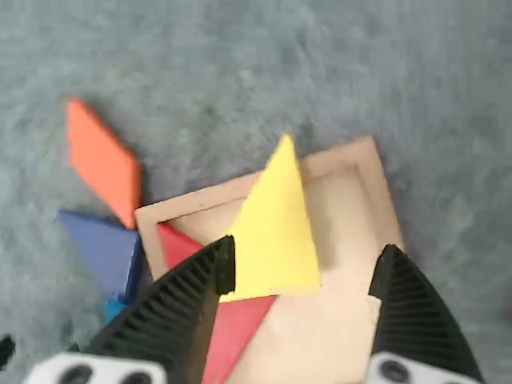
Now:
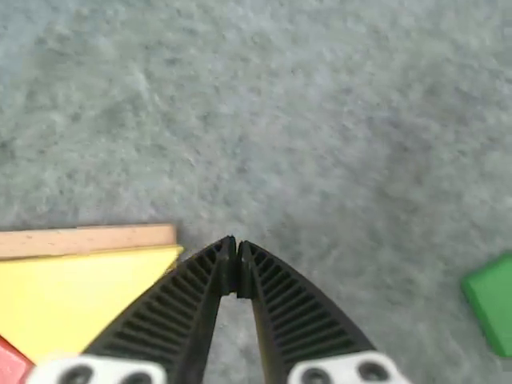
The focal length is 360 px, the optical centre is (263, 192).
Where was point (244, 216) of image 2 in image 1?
[434, 111]
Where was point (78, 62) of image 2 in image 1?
[245, 20]
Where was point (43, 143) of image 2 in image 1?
[239, 100]
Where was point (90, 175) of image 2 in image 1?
[284, 115]
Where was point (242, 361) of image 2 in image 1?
[467, 242]
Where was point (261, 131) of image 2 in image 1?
[430, 23]
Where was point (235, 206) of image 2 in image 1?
[423, 104]
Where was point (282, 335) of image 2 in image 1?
on the gripper
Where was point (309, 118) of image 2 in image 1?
out of view
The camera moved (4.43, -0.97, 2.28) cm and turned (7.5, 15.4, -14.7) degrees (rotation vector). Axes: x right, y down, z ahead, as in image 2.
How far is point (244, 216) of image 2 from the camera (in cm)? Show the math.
Same point in image 1: (434, 111)
Lens distortion: small
Without the rotation = (434, 111) rotated by (-7.5, -15.4, 14.7) degrees = (333, 194)
Shift in x = 333 − 244 = 89 px
Pixels from centre = 333 − 263 = 70 px
Depth = (focal length × move right − pixels from centre × move ahead) ÷ shift = (360 × 4.43 − 70 × 2.28) ÷ 89 = (1594.8 − 159.6) ÷ 89 = 1435.2 ÷ 89 = 16.1 cm
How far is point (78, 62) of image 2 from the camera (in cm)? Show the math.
Same point in image 1: (245, 20)
Lens distortion: small
Without the rotation = (245, 20) rotated by (-7.5, -15.4, 14.7) degrees = (188, 59)
Shift in x = 188 − 78 = 110 px
Pixels from centre = 188 − 263 = -75 px
Depth = (focal length × move right − pixels from centre × move ahead) ÷ shift = (360 × 4.43 − (-75) × 2.28) ÷ 110 = (1594.8 − (-171)) ÷ 110 = 1765.8 ÷ 110 = 16.1 cm
